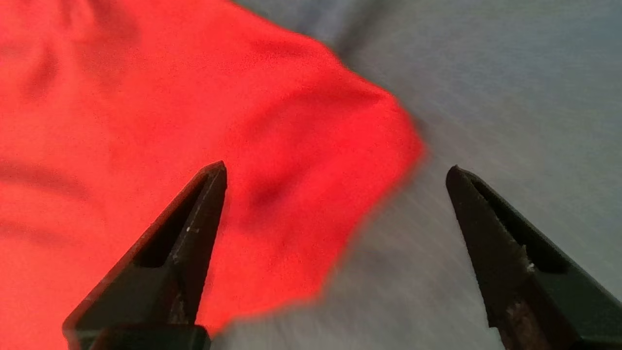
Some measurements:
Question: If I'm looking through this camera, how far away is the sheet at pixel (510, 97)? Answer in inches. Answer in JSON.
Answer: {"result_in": 5.1}

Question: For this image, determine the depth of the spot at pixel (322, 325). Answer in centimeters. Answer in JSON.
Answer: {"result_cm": 16.1}

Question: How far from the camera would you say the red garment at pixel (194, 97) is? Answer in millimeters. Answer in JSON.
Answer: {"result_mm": 155}

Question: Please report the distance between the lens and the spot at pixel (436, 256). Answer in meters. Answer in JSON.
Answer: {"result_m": 0.147}

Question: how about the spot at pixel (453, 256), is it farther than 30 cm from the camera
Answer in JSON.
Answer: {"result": false}

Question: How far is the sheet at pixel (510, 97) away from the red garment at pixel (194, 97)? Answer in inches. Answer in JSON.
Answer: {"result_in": 5.6}

